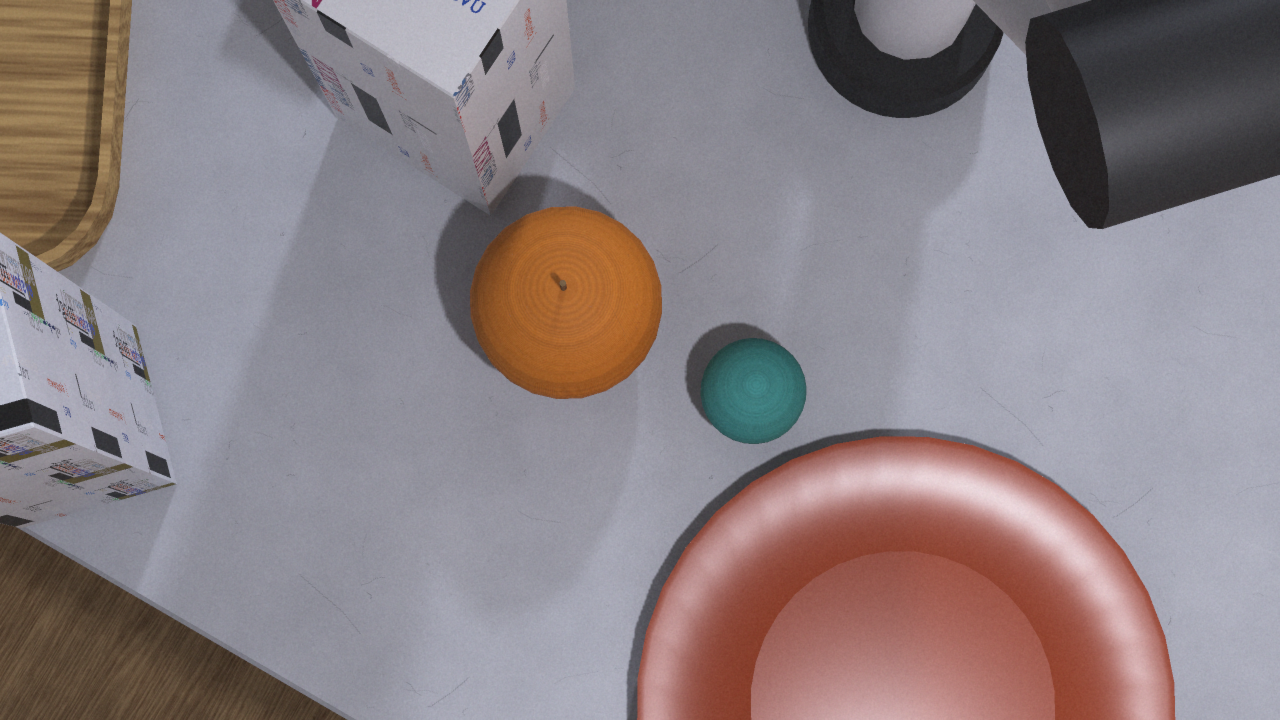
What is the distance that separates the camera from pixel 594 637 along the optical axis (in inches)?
35.45

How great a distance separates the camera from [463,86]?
2.411 ft

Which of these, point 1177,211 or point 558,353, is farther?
point 1177,211

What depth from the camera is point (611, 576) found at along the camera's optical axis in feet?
2.96

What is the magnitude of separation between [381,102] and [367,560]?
19.6cm

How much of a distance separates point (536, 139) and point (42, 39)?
0.21 meters

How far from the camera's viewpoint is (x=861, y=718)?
0.89m

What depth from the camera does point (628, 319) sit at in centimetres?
85.6

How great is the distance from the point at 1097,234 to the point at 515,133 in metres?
0.25

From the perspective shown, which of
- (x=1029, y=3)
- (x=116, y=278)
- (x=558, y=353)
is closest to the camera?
(x=1029, y=3)

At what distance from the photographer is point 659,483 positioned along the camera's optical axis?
90.9cm

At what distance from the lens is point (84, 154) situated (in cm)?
92.4

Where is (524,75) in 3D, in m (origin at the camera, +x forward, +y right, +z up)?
(0.817, -0.043, 0.105)

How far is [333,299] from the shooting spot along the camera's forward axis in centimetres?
91.9

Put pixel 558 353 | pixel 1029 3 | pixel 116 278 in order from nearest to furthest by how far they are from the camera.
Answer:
pixel 1029 3 < pixel 558 353 < pixel 116 278

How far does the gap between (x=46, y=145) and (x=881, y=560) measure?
15.26 inches

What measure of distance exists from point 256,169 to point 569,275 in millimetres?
162

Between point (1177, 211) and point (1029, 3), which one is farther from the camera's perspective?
point (1177, 211)

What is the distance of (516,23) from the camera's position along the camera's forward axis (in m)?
0.75

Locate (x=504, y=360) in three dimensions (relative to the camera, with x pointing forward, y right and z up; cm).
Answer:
(86.4, -5.3, 0.0)

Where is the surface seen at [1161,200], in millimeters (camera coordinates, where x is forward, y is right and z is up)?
(586, 138, 42)

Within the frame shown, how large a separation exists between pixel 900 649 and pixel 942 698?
0.085ft
